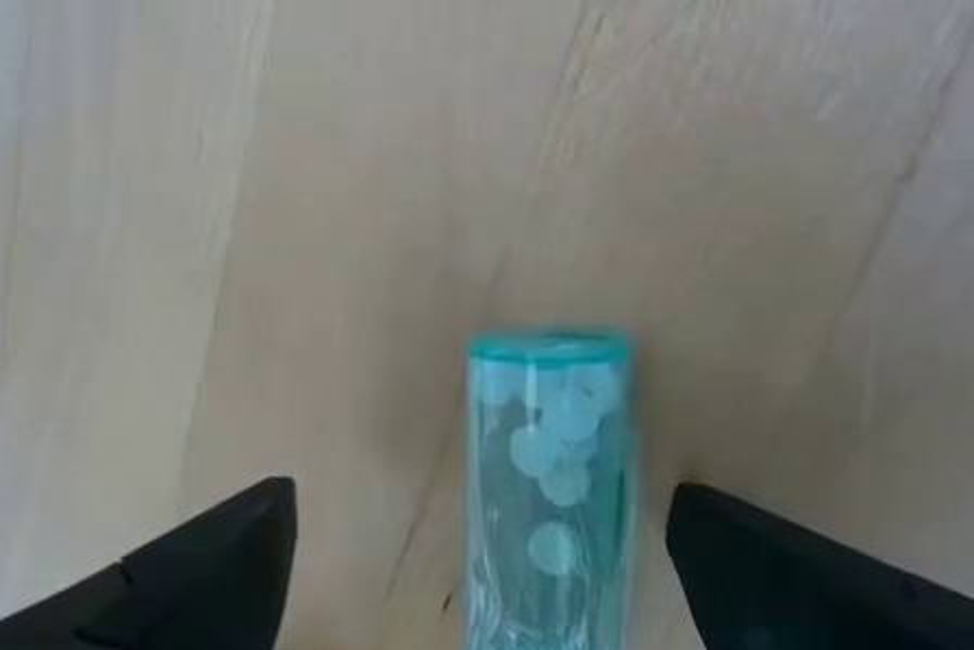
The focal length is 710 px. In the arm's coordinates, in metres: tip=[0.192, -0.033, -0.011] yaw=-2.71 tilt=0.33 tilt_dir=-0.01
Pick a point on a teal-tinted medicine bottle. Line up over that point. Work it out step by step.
Teal-tinted medicine bottle: at (548, 553)
Where the gripper would land: (488, 520)
Gap right in the image ≈ 0.011 m
Gap up in the image ≈ 0.002 m
Image right, in the arm's axes = (cos(yaw), sin(yaw)) = (cos(-2.71), sin(-2.71)) = (-0.908, -0.418)
Image up, in the arm's axes = (-sin(yaw), cos(yaw)) = (0.418, -0.908)
Move = gap right × image right + gap up × image up = 0.011 × (-0.908, -0.418) + 0.002 × (0.418, -0.908) = (-0.009, -0.006) m
Goal = tip + move = (0.192, -0.033) + (-0.009, -0.006) = (0.183, -0.039) m
Length of the move = √((-0.009)² + (-0.006)²) = 0.011 m
Lined up before the move (within 0.02 m)? 0.011 < 0.02, so yes
